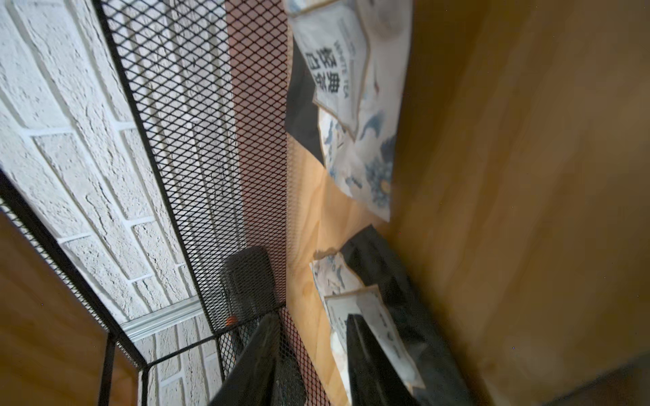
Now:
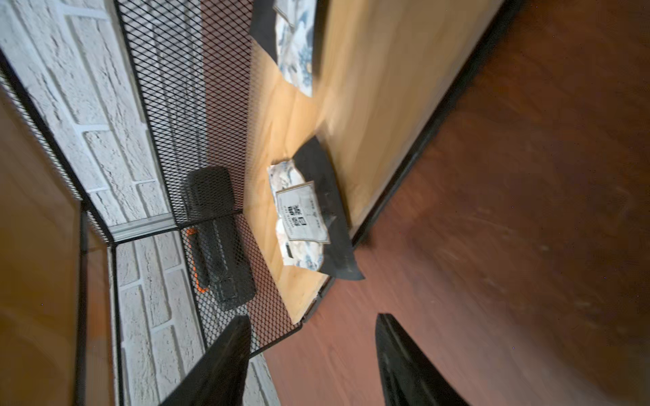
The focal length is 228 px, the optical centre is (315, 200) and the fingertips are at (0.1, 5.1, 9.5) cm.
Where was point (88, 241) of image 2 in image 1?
[114, 373]
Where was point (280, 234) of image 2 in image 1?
[338, 354]
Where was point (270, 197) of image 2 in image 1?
[318, 301]
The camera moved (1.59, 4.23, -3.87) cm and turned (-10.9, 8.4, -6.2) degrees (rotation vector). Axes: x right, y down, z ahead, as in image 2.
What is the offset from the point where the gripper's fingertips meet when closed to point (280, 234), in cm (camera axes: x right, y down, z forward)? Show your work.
Match in image 1: (338, 354)
Lens distortion: small
With the camera's turn undone = (338, 354) rotated by (10.9, -8.4, 6.2) degrees = (291, 297)
Disparity in y = 297 − 234 = 63 px
Pixels from centre = 297 − 200 = 97 px
Depth = (focal length × move down − pixels from centre × move ahead) / disparity = (228 × 4.23 − 97 × (-3.87)) / 63 = (964.44 − (-375.39)) / 63 = 1339.83 / 63 = 21.3 cm
Right of the camera ≈ -3.2 cm
Down from the camera ≈ 3.0 cm
Offset = (right, down, depth) − fingertips = (-3.2, 3.0, 21.3) − (0.1, 5.1, 9.5) = (-3.3, -2.1, 11.8) cm
Between the fingers? no
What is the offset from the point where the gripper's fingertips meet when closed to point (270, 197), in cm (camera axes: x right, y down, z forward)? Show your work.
Match in image 1: (318, 301)
Lens distortion: small, but non-square pixels can throw off triangulation
Depth ≈ 22.4 cm
Right of the camera = (x − centre x) × depth / focal length = (270 − 315) × 22.4 / 228 = -4.4 cm
Down from the camera = (y − centre y) × depth / focal length = (197 − 200) × 22.4 / 228 = -0.3 cm
Offset = (right, down, depth) − fingertips = (-4.4, -0.3, 22.4) − (0.1, 5.1, 9.5) = (-4.5, -5.4, 12.9) cm
Between the fingers? no
